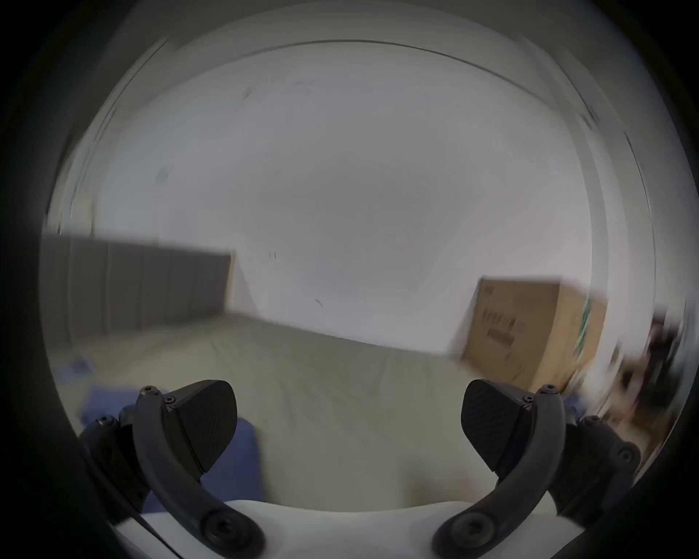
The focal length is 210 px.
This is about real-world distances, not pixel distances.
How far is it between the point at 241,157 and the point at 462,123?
1.622m

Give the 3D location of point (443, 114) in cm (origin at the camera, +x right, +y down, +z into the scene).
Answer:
(68.5, -120.9, 108.3)

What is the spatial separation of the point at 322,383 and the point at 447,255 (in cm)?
96.0

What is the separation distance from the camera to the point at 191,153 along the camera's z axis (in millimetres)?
1188

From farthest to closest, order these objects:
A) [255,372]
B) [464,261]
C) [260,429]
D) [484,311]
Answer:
[464,261]
[484,311]
[255,372]
[260,429]

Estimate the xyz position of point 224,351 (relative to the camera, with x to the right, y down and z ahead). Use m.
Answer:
(-0.451, 0.255, 0.624)

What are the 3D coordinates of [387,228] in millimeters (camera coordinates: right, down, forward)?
(212, -291, 1129)

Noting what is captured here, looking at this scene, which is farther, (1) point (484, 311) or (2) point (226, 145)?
(2) point (226, 145)

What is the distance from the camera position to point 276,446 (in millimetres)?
299

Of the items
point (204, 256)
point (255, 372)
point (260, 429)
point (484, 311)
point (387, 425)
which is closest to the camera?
point (260, 429)

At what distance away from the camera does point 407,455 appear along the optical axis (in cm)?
33.3

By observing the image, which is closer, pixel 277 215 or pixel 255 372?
pixel 255 372

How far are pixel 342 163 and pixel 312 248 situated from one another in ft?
1.820

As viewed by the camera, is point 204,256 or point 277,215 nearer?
point 204,256

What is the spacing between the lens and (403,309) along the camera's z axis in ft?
3.723

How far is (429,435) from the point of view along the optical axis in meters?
0.404

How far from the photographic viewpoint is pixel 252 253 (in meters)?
1.171

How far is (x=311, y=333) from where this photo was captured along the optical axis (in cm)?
107.4

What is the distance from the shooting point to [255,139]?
1163 mm

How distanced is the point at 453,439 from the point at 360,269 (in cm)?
91.6

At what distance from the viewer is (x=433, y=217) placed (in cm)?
111.2

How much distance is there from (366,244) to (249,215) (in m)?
0.762

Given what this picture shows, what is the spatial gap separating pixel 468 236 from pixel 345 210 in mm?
754
